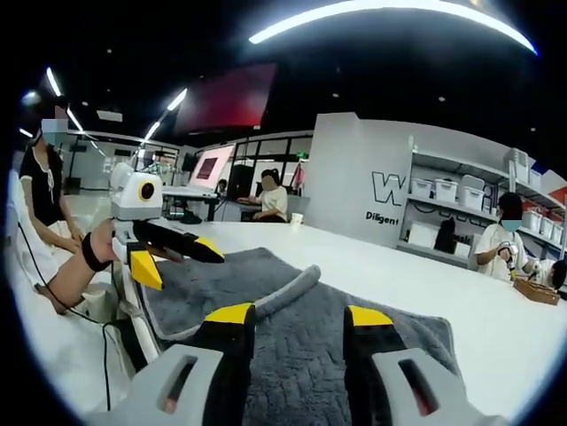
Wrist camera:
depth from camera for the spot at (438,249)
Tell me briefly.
Its depth is about 177.8cm.

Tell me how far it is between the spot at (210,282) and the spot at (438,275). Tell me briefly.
It comes to 77.6cm.

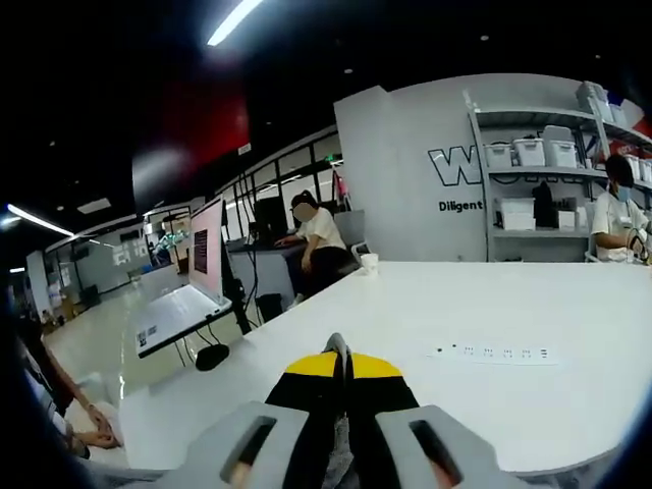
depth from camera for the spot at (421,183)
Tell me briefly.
Its depth is about 230.7cm.

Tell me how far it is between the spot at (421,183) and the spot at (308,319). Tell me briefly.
It comes to 225.9cm.

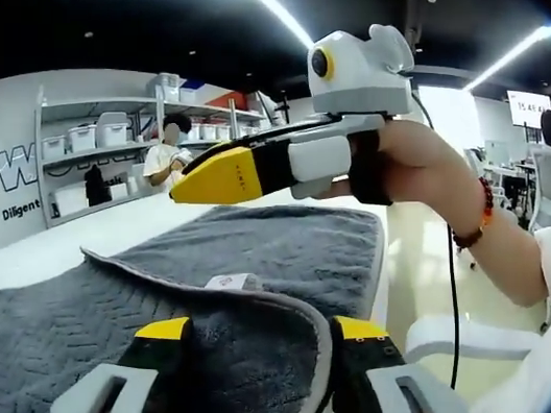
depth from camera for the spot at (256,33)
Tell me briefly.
Its depth is about 241.6cm.

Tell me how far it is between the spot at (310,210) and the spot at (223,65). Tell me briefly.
It comes to 380.1cm.

